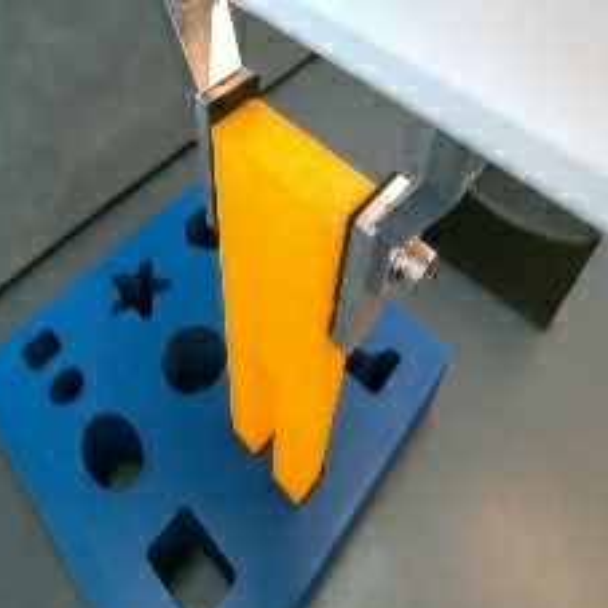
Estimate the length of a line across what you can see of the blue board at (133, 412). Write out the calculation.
Real size ≈ 23.7 cm
Opposite edges: (12, 337), (342, 541)
Size in the image = √((342 − 12)² + (541 − 337)²) = 388 px
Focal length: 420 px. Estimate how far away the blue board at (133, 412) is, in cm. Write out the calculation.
Distance from the camera = focal length × real size ÷ size in the image = 420 × 23.7 ÷ 388 = 25.7 cm
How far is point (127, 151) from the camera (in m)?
0.43
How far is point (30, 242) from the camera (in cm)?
38.2
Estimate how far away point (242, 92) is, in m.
0.14
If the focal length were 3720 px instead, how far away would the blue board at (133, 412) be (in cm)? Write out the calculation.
Distance from the camera = focal length × real size ÷ size in the image = 3720 × 23.7 ÷ 388 = 227.2 cm
